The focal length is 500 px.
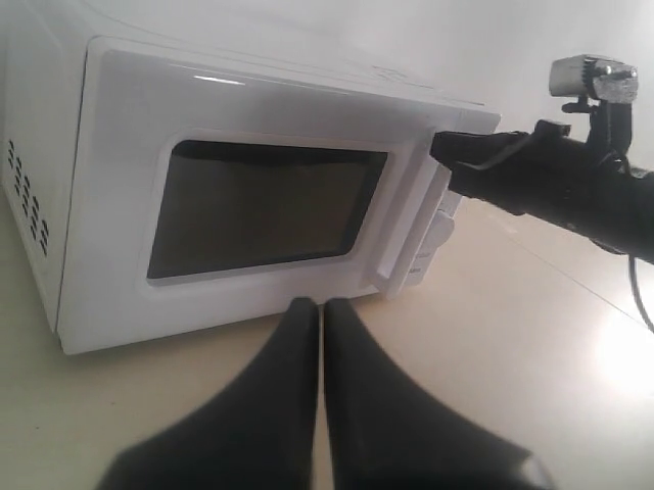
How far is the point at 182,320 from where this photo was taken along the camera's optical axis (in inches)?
17.17

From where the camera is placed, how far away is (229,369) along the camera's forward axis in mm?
451

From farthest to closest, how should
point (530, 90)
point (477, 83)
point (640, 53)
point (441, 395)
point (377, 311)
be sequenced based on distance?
point (640, 53) > point (530, 90) > point (477, 83) > point (377, 311) > point (441, 395)

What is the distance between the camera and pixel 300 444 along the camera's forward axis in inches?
2.25

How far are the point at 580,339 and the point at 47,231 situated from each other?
26.15 inches

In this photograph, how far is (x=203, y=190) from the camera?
1.246 ft

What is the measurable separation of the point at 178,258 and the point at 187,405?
0.117 m

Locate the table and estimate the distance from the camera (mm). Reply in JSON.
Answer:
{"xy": [491, 338], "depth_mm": 633}

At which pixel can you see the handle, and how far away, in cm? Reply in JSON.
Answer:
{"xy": [404, 226], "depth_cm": 53.8}

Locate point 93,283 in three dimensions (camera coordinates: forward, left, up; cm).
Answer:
(37.2, 17.0, -4.5)

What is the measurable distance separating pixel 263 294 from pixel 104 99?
0.783 feet

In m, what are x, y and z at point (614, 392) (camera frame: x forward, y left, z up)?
(0.608, -0.346, -0.204)

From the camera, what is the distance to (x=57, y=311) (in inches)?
15.63

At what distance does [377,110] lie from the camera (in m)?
0.422

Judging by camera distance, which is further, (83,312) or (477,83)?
(477,83)

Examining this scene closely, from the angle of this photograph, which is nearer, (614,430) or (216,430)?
(216,430)

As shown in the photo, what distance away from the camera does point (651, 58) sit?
1351 millimetres

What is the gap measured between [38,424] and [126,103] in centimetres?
23.1

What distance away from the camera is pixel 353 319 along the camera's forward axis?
101 millimetres
